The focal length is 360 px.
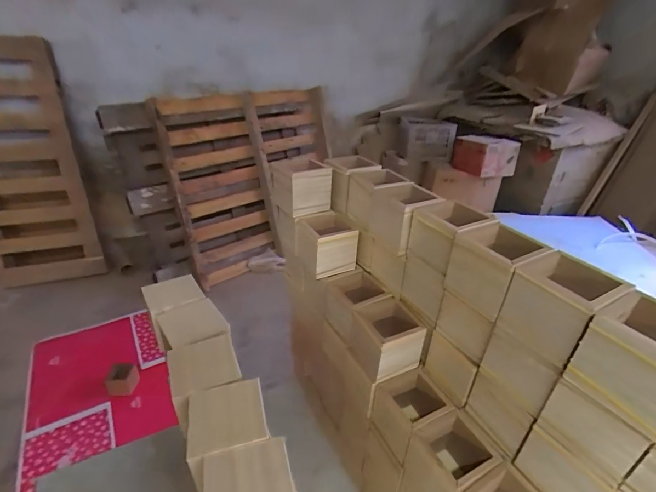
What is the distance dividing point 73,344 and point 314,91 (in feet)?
6.007

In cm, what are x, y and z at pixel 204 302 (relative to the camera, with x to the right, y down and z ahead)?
(-21.7, 9.8, 63.2)

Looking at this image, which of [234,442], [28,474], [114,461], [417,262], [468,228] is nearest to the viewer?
[234,442]

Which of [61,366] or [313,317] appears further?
[61,366]

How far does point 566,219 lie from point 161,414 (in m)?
2.524

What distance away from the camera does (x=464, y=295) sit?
0.527 metres

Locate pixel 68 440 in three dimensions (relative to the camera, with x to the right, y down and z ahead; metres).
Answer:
(-0.997, 0.746, 1.384)

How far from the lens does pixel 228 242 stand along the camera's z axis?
7.685ft

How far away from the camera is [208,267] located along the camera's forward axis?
7.414 feet

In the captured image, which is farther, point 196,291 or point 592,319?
point 196,291

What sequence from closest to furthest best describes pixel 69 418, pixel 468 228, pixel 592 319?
pixel 592 319, pixel 468 228, pixel 69 418

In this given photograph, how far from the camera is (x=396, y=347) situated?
0.581 m

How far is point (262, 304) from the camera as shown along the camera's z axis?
215.7 centimetres

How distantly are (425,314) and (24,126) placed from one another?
2.345 meters

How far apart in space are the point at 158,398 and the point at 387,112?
1959 millimetres

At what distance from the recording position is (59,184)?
2.071m

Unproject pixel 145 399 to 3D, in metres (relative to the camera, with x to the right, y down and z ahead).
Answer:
(-0.778, 0.653, 1.536)

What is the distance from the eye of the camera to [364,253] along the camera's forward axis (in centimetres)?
72.0

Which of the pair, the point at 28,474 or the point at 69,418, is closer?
the point at 28,474

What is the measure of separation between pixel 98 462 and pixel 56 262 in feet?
5.822

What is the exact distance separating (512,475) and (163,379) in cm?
150.7

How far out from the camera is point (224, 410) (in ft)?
1.469

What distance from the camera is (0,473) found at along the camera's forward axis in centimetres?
135.2
